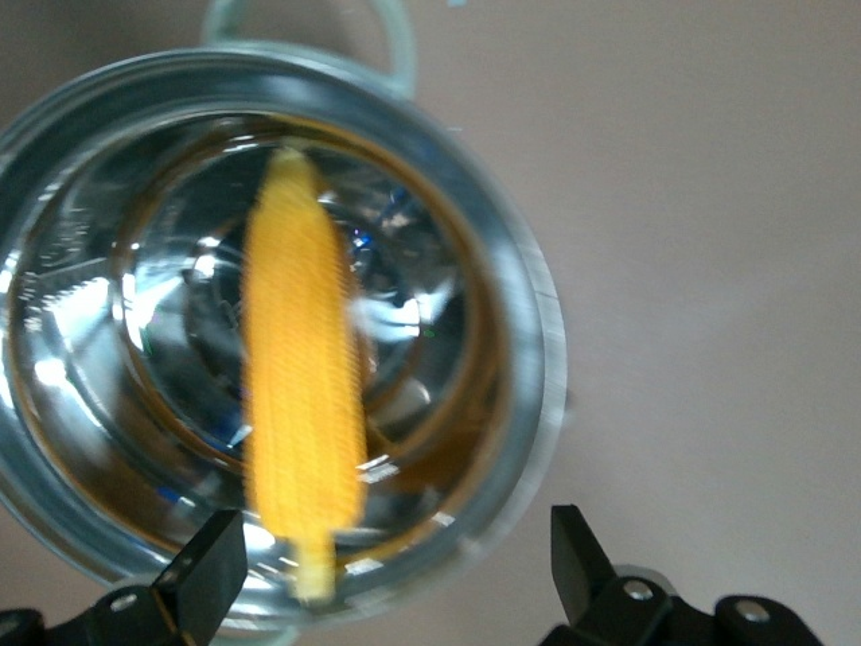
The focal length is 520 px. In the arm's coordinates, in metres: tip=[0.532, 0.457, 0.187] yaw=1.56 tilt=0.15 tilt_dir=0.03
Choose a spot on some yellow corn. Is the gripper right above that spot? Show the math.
Yellow corn: at (303, 392)
Where the gripper would land: (412, 342)
Gap right in the image ≈ -0.046 m
Gap up in the image ≈ 0.011 m (measured parallel to the ground, though from here the point appears below the landing spot)
Image right, in the arm's axes = (cos(yaw), sin(yaw)) = (cos(1.56), sin(1.56)) = (0.011, 1.000)
Image up, in the arm's axes = (-sin(yaw), cos(yaw)) = (-1.000, 0.011)
Move = gap right · image right + gap up · image up = -0.046 · (0.011, 1.000) + 0.011 · (-1.000, 0.011) = (-0.012, -0.046) m
New position = tip + move = (0.532, 0.457) + (-0.012, -0.046) = (0.520, 0.411) m
Distance to move = √((-0.012)² + (-0.046)²) = 0.048 m
Lined up (within 0.02 m)? 0.048 ≥ 0.02, so no
